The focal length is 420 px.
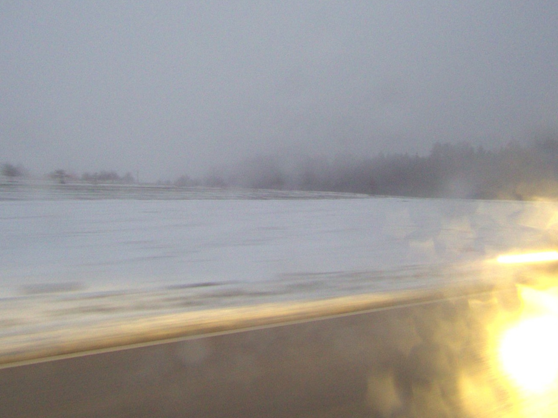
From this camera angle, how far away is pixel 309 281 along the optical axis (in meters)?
9.46

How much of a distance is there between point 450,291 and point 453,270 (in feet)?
14.3

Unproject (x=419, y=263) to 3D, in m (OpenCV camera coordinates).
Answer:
(3.82, 1.42, 11.92)

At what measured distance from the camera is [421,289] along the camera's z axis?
7582 millimetres

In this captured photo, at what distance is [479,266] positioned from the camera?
12.8 m

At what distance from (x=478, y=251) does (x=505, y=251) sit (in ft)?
3.70

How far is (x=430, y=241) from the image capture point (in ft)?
49.3

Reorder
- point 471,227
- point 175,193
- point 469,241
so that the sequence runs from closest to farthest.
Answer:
point 469,241
point 471,227
point 175,193

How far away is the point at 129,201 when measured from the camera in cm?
2789

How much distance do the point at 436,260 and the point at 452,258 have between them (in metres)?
1.00

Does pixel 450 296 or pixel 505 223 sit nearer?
pixel 450 296

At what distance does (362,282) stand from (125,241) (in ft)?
20.7

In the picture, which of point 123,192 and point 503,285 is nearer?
point 503,285

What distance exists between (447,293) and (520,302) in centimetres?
113

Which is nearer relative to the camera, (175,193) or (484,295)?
(484,295)

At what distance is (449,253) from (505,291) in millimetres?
6182

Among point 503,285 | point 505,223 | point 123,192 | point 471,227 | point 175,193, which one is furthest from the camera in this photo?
point 175,193

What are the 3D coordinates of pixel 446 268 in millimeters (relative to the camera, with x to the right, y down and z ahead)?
(4534, 1566, 11936)

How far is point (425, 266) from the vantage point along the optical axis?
11797mm

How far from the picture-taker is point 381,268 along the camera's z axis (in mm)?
10943

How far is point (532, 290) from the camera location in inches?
316

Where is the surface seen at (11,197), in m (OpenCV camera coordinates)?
(-17.03, -0.67, 25.52)

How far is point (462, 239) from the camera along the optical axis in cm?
1612
